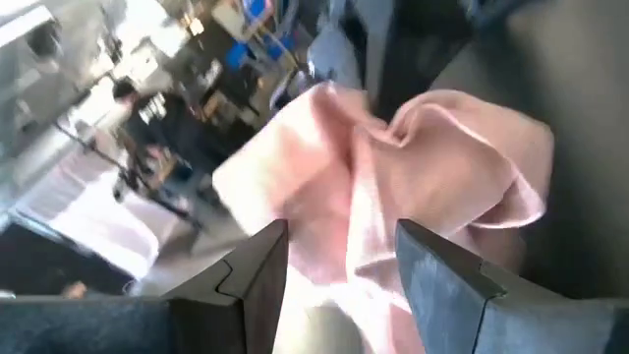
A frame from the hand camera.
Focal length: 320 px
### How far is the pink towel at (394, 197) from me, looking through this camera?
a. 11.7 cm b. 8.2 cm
a

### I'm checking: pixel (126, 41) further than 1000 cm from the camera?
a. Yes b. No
b

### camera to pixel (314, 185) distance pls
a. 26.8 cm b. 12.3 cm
b

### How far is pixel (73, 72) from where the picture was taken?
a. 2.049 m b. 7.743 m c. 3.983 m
c

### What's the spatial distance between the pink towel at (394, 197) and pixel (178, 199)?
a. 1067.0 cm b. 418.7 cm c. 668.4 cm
b

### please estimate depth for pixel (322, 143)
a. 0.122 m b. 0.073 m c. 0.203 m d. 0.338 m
a

